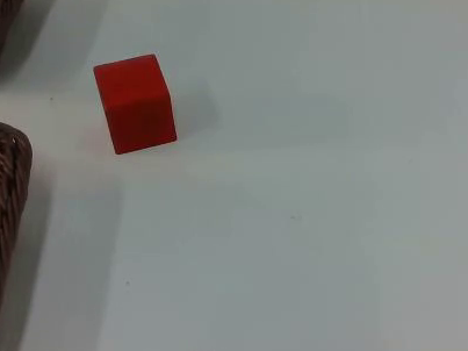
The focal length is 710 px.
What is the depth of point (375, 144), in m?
0.541
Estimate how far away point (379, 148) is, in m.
0.538
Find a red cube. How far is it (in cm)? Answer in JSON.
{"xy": [135, 104], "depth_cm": 51.2}
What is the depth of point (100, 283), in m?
0.469
